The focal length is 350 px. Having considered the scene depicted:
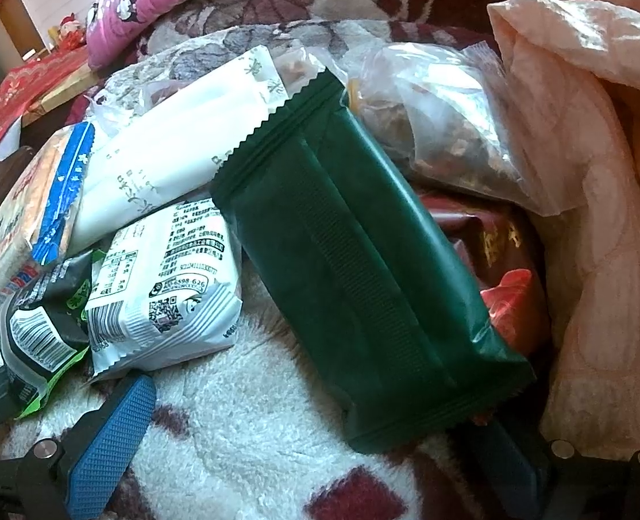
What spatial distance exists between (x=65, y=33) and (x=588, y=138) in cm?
269.7

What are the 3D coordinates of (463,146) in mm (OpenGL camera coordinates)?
(41, 32, -92)

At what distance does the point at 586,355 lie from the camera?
0.070 meters

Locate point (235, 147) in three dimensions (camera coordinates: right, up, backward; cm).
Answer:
(-2.5, 3.3, -9.9)

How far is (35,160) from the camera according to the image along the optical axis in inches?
4.43

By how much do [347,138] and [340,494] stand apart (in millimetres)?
92

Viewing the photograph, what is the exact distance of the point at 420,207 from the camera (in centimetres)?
7.5

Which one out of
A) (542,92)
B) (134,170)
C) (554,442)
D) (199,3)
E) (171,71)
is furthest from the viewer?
(199,3)

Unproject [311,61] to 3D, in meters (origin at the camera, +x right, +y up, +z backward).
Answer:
(-0.003, 0.072, -0.113)

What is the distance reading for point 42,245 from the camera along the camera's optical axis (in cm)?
9.2

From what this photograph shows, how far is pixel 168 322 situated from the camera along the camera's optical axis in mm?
87

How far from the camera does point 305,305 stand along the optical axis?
8.9 centimetres

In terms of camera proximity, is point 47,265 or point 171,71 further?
point 171,71

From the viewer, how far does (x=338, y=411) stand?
0.092 m

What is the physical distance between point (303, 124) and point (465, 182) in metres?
0.049

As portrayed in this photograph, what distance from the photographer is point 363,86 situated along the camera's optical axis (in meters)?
0.107

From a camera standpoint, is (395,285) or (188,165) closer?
(395,285)

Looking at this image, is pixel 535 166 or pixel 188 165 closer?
pixel 535 166

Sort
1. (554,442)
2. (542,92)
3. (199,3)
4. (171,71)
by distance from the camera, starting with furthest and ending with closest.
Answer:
(199,3) > (171,71) > (542,92) > (554,442)

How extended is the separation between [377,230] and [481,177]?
42 millimetres

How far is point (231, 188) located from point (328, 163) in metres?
0.035

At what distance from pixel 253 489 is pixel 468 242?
90mm

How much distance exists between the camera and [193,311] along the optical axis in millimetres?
88
